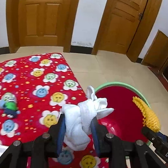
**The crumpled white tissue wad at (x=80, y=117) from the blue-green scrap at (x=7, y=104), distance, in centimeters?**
approx 15.4 centimeters

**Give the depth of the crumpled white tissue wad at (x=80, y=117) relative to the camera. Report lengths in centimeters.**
Roughly 10.8 centimeters.

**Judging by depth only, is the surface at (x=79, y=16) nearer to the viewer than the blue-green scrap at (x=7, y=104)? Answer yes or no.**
no

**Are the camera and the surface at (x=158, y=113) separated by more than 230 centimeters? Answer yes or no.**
no

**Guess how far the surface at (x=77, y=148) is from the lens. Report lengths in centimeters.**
About 10.3 centimeters from the camera.

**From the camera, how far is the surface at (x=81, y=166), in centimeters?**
Estimated at 12.3 centimeters.

